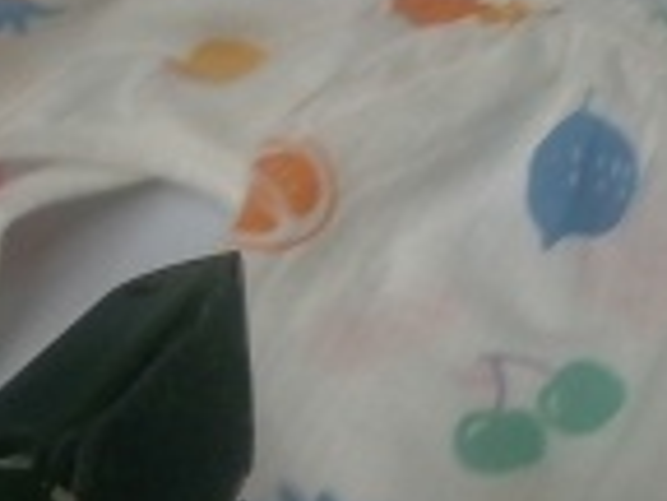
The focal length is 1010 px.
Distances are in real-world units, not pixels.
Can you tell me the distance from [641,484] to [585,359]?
27 millimetres

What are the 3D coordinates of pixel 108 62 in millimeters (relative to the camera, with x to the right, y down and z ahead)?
(-52, -45, 258)

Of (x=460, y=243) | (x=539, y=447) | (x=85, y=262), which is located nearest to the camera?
(x=539, y=447)

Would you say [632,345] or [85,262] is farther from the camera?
[85,262]

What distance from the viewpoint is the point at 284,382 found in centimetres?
19.3

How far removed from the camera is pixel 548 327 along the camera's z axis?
0.186 meters

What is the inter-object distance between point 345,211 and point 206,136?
41 millimetres

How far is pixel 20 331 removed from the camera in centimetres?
22.2

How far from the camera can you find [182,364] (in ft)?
0.269

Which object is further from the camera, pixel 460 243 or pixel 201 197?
pixel 201 197

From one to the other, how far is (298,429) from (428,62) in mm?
87

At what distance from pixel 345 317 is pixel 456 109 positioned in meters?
0.054

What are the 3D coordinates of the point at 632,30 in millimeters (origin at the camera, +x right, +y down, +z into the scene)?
(67, -50, 220)

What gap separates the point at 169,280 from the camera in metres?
0.092

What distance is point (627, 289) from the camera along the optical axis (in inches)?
7.35

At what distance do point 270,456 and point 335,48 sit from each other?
0.097 metres

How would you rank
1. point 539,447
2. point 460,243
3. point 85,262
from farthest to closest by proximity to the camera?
1. point 85,262
2. point 460,243
3. point 539,447

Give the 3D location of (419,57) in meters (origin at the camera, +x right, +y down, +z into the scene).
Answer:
(0.020, -0.043, 0.226)

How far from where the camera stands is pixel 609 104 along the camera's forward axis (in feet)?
0.688

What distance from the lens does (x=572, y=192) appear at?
202mm

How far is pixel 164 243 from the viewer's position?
0.226 meters
